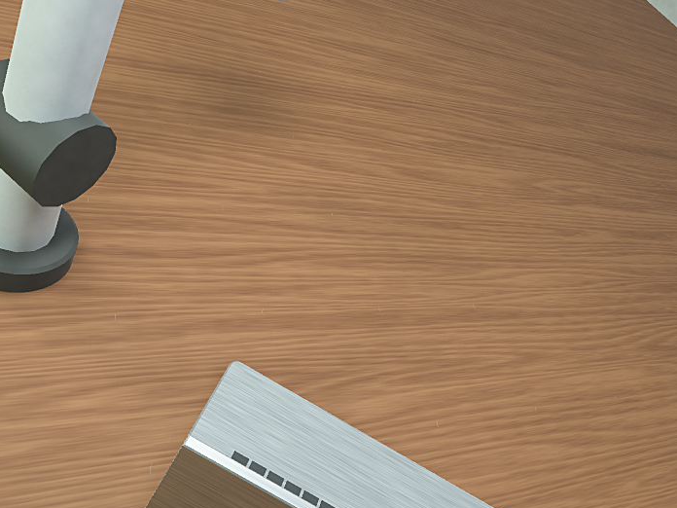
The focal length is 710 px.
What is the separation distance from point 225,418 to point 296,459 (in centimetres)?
8.0

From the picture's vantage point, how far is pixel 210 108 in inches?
42.04

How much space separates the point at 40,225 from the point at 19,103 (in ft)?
0.446

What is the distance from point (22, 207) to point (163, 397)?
22.1cm

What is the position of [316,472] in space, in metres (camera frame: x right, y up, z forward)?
(-0.021, -0.213, 0.696)

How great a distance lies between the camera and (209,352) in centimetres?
75.3

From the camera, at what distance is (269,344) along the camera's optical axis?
2.622 feet

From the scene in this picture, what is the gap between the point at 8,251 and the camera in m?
0.684

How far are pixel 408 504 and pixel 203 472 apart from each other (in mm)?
353

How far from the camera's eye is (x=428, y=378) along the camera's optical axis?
2.872 feet

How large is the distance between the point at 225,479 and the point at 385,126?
94.3 cm

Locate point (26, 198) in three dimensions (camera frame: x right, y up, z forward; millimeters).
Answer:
(-282, 51, 643)

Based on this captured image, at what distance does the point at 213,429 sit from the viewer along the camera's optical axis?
678 mm

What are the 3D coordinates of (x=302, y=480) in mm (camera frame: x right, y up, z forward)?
(-34, -216, 683)

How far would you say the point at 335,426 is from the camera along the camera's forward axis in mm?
744

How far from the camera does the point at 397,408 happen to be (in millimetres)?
818

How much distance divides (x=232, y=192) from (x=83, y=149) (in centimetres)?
34.7

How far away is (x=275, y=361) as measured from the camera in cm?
78.5
